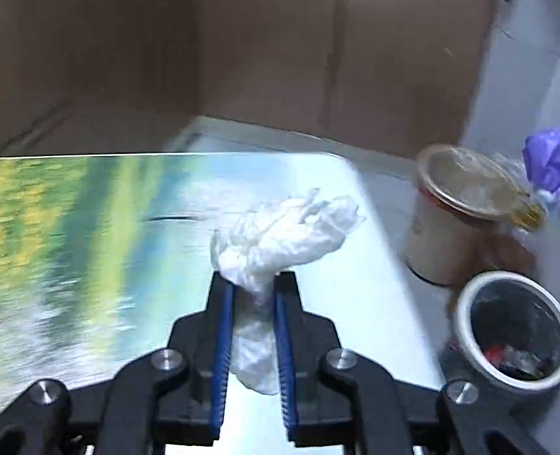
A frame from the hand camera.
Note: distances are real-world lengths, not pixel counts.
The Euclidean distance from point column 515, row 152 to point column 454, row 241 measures 37 centimeters.
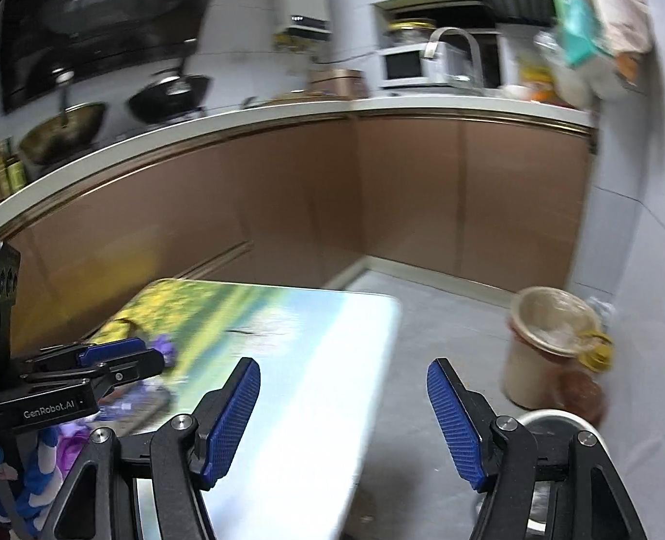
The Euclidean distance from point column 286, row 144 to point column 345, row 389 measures 81 centimeters.
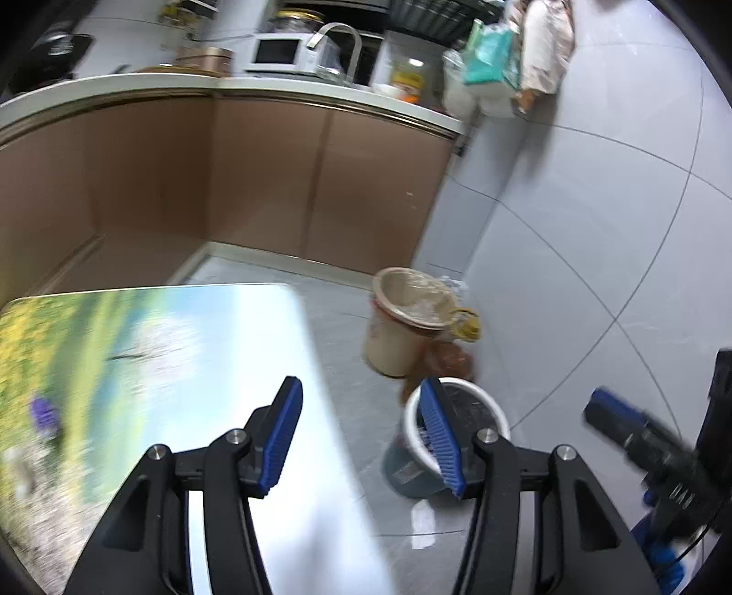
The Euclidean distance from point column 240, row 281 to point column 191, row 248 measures 26 centimeters.
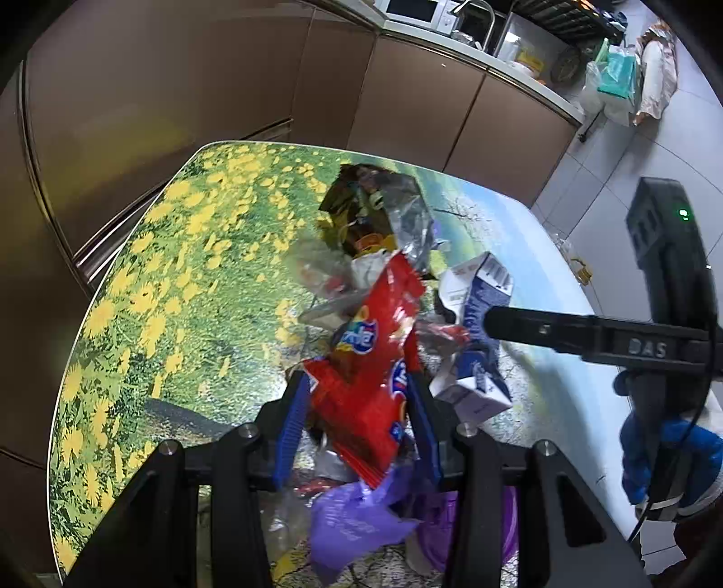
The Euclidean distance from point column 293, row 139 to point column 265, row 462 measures 75 centimeters.
